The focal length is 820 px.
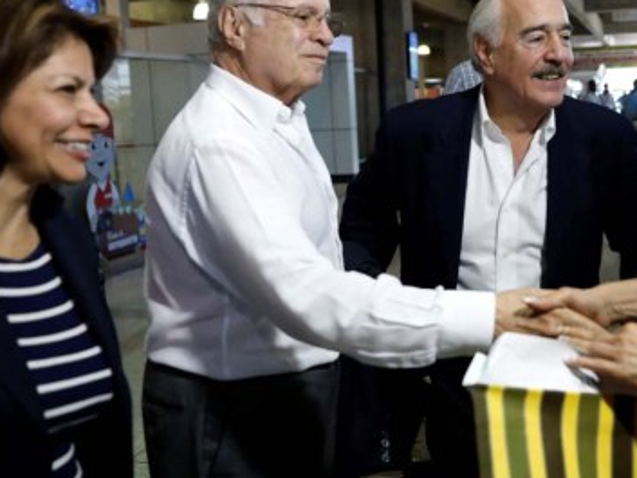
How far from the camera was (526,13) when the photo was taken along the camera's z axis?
2.09 metres

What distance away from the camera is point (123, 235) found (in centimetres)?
753

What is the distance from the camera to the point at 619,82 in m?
35.1

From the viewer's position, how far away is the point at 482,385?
1.14m

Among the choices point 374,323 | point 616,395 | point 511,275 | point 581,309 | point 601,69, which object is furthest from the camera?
point 601,69

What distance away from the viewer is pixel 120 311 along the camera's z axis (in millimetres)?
6061

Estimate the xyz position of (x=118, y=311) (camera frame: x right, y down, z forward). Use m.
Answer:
(-1.42, 0.51, 6.06)

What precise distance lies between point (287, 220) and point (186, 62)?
7108mm

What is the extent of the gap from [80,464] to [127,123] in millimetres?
6463

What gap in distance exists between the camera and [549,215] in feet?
6.49

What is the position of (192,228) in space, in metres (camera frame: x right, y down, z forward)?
(-0.23, -0.02, 1.52)

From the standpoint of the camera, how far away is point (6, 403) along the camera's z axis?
3.84 feet

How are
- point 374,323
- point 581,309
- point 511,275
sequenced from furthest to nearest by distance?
point 511,275, point 581,309, point 374,323

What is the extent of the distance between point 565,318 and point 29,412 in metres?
0.90

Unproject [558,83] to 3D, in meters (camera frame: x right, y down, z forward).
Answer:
(0.61, -0.40, 2.03)

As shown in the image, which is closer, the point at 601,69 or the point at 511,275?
the point at 511,275

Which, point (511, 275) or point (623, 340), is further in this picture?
point (511, 275)

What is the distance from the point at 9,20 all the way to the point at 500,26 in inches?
50.9

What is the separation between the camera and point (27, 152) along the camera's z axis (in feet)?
4.24

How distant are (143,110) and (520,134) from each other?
6.21 metres

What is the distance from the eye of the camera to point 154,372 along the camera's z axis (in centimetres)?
166

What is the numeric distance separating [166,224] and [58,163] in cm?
29

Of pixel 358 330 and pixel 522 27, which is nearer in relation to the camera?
pixel 358 330
